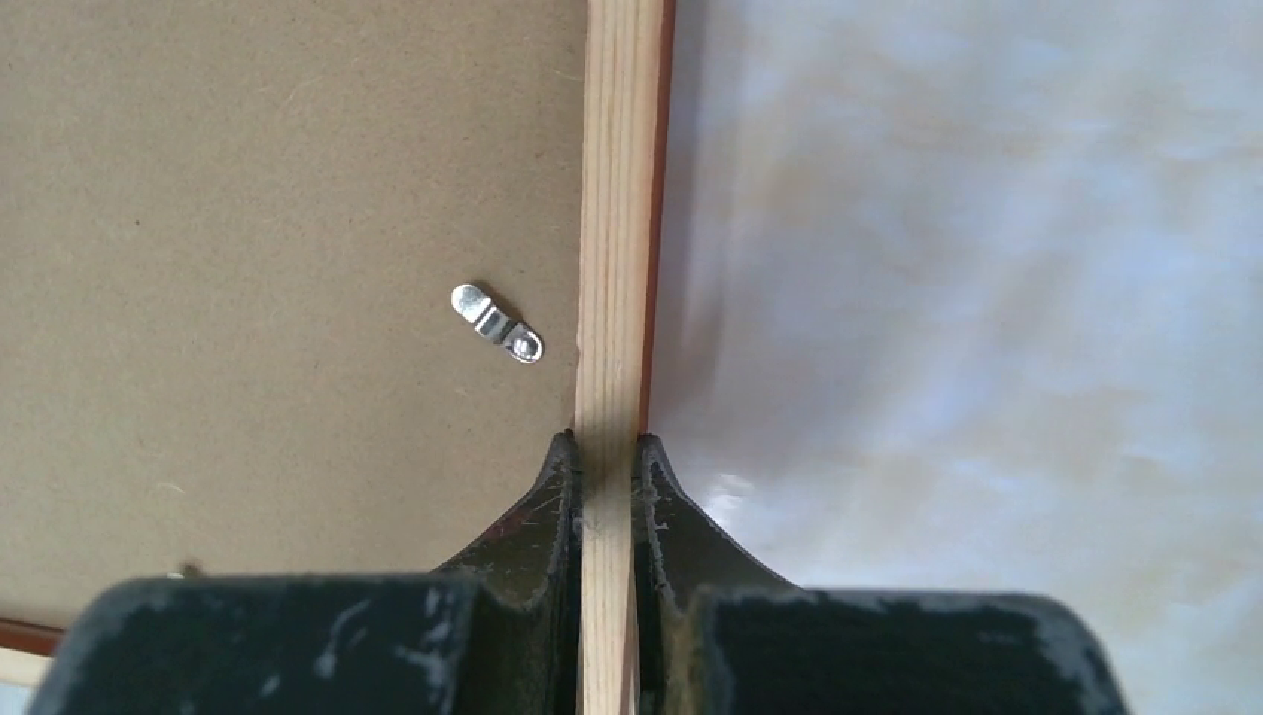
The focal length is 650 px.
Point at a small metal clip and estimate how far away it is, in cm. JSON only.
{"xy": [507, 331], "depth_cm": 15.6}
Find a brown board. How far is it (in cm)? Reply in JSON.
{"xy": [286, 163], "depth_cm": 15.2}
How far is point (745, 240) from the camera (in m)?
0.141
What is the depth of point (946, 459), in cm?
14.8
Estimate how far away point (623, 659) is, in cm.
14.1
